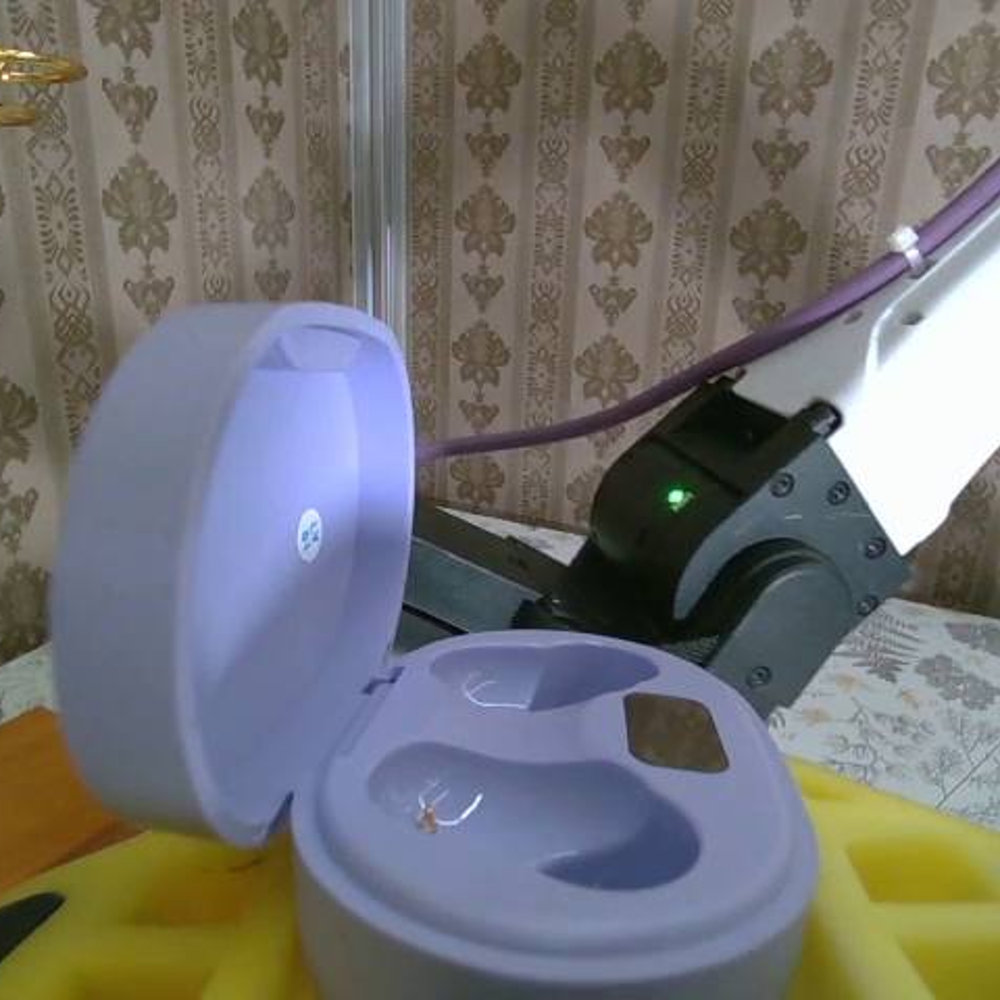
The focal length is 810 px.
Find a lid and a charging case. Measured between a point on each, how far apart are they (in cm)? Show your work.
Lid: at (234, 565), depth ≈ 6.9 cm
Charging case: at (559, 928), depth ≈ 4.7 cm
Difference in the image plane ≈ 3.3 cm
Depth difference = 6.9 − 4.7 = 2.2 cm
Distance = √(difference in the image plane² + depth difference²) = √(3.3² + 2.2²) = 4.0 cm
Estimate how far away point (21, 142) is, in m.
0.51
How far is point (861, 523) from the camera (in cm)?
21.6
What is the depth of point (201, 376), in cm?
5.5
